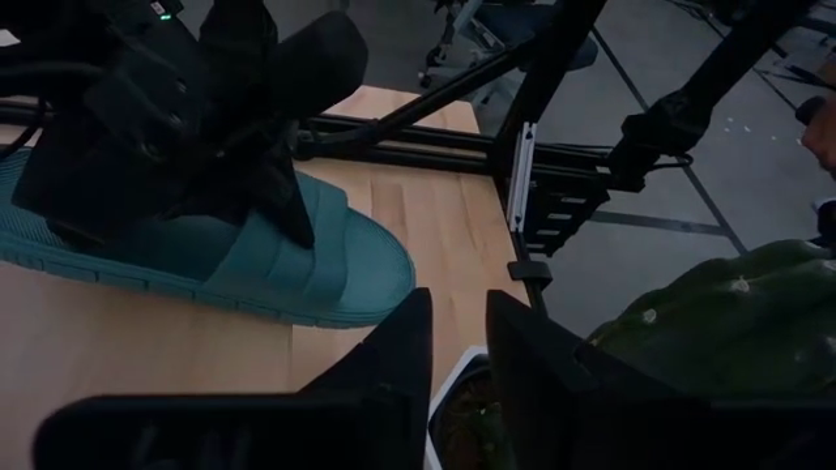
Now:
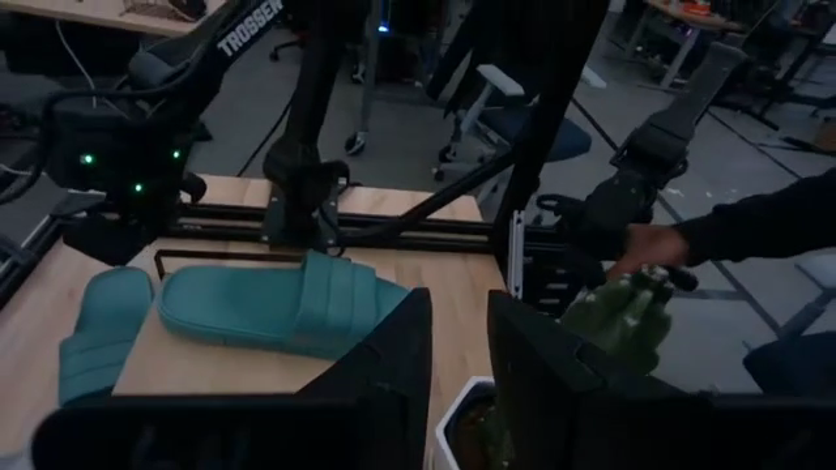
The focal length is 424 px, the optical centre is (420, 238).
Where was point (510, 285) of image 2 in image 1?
[510, 215]
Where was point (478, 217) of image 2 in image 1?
[475, 128]
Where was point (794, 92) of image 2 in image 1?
[809, 15]
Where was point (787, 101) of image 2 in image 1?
[797, 25]
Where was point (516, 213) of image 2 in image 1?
[527, 126]
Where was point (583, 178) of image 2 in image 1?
[579, 95]
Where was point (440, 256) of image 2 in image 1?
[427, 174]
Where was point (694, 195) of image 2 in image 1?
hidden
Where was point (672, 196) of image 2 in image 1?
hidden
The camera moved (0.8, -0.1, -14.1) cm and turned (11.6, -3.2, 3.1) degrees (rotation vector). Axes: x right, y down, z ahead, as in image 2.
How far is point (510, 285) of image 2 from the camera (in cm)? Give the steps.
Same point in image 1: (510, 215)
Lens distortion: small
With the camera's turn undone = (510, 215) rotated by (-11.6, 3.2, -3.1) degrees = (537, 296)
Shift in x = 537 - 510 = 27 px
Pixels from centre = 537 - 420 = 117 px
Depth = (focal length × move right - pixels from centre × move ahead) / shift = (424 × 0.8 - 117 × (-14.1)) / 27 = (339.2 - (-1649.7)) / 27 = 1988.9 / 27 = 73.7 cm
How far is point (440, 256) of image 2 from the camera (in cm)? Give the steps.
Same point in image 1: (427, 174)
Lens distortion: small
With the camera's turn undone = (427, 174) rotated by (-11.6, 3.2, -3.1) degrees = (449, 259)
Shift in x = 449 - 440 = 9 px, too small to triangulate
Estimated depth ≈ 78.6 cm
